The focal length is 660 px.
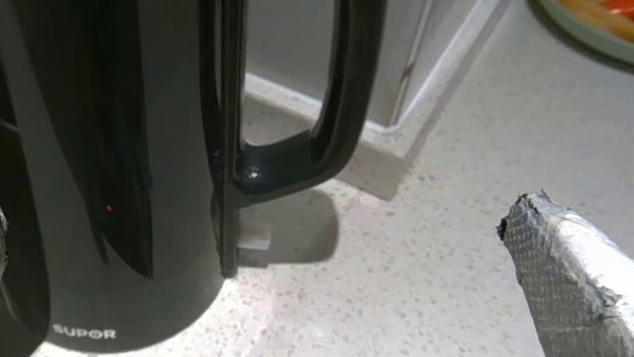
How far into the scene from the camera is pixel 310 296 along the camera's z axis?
390mm

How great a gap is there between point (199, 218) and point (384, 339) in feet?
0.443

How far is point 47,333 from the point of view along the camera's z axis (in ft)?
1.093

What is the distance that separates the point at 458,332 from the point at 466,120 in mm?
180

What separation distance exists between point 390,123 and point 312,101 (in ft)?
0.166

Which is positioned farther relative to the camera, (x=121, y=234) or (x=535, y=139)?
(x=535, y=139)

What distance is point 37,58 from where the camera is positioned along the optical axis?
209 millimetres

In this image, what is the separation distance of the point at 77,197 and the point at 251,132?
0.675ft

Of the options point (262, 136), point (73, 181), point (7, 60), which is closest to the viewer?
point (7, 60)

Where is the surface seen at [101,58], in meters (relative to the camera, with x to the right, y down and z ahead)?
(-0.072, -0.040, 0.217)

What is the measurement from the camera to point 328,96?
30.0 centimetres

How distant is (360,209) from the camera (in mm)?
441

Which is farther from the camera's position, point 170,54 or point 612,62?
point 612,62

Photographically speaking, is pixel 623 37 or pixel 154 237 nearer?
pixel 154 237

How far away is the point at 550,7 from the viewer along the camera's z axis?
1.933 feet

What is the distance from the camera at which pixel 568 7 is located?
588 mm

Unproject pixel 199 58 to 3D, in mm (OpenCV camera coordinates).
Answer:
(-44, -44, 249)

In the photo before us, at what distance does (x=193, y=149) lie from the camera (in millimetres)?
278

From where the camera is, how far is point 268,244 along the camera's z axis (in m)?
0.376

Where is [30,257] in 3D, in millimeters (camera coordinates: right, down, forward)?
(-134, 36, 291)

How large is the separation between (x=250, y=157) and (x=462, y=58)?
0.226 meters

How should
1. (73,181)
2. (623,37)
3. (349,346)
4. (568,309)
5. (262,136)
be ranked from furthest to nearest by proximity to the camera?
(623,37) → (262,136) → (349,346) → (73,181) → (568,309)

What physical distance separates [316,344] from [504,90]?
0.271 meters
